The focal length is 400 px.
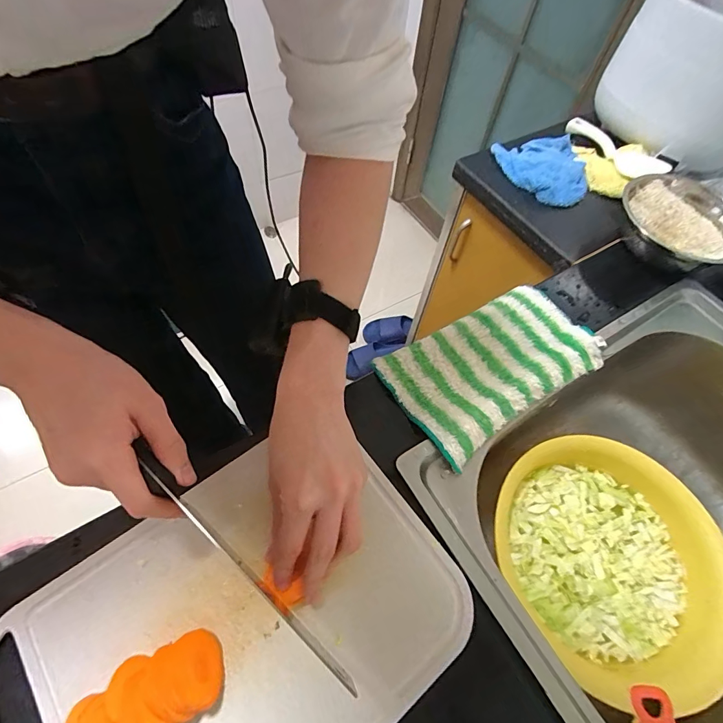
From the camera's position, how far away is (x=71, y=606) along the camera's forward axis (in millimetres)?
314

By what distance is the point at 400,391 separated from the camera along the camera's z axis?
0.428 m

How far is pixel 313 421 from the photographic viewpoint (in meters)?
0.306

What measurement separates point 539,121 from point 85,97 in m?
1.156

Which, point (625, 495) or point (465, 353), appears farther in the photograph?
point (625, 495)

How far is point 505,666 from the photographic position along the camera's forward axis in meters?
0.317

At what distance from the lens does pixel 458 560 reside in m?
0.351

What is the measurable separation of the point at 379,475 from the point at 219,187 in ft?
1.239

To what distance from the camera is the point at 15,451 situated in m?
1.352

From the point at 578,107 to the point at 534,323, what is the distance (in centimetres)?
84.2

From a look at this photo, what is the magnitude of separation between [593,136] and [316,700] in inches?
33.60

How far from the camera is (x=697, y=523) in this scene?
1.603 feet

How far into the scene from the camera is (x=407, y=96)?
1.056 feet

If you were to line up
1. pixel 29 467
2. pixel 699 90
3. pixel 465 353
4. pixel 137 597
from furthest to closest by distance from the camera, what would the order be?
1. pixel 29 467
2. pixel 699 90
3. pixel 465 353
4. pixel 137 597

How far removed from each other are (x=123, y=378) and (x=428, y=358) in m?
0.301

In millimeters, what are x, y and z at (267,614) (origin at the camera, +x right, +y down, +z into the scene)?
(-77, 205, 323)

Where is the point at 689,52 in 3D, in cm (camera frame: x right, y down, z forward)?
(48.0, -45.3, 58.2)

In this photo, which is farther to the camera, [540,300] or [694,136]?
[694,136]

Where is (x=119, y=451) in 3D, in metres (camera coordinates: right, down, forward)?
(-0.160, 0.060, 0.263)

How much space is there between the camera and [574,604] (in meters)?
0.470

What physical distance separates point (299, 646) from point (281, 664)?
0.017m

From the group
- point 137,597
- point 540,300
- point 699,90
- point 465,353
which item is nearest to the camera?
point 137,597
